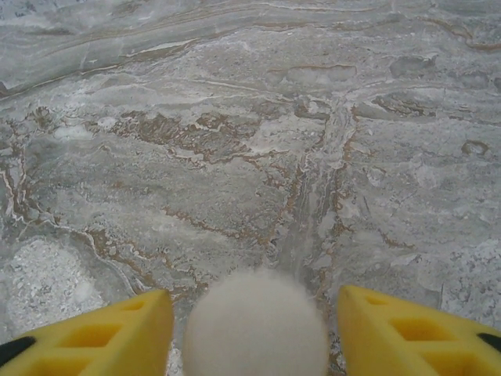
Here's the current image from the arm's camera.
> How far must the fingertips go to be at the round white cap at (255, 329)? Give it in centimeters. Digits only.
0.9
